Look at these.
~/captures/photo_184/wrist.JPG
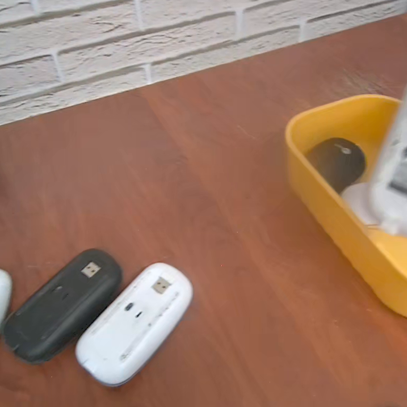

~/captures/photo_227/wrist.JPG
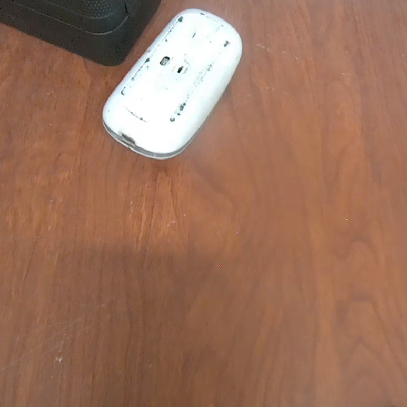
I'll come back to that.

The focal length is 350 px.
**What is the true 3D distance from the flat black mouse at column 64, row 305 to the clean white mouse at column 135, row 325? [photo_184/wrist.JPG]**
Approximately 6.6 centimetres

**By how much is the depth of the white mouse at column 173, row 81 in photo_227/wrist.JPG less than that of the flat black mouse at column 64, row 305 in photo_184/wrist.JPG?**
8.9 centimetres

